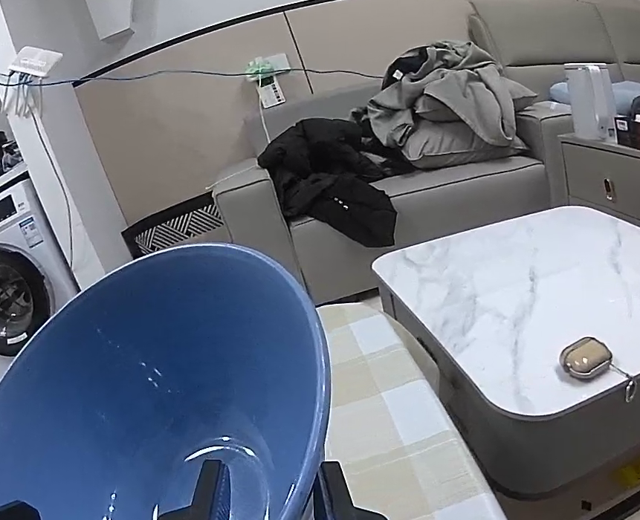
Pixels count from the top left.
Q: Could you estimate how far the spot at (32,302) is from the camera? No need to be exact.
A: The spot at (32,302) appears at a camera distance of 175cm.
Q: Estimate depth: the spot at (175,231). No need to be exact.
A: The depth of the spot at (175,231) is 236cm.
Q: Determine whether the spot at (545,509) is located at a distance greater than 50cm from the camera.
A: yes
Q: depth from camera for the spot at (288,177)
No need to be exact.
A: Relative to the camera, the spot at (288,177) sits at a depth of 164cm.
